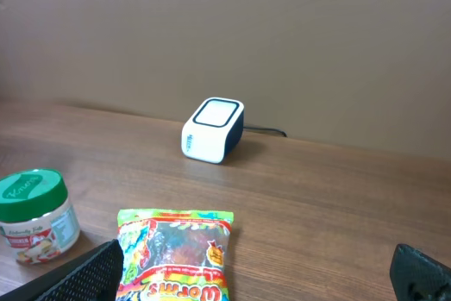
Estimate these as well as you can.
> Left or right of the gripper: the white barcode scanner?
left
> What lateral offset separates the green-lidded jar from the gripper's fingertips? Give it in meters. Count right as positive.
-0.224
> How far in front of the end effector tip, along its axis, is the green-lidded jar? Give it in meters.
0.150
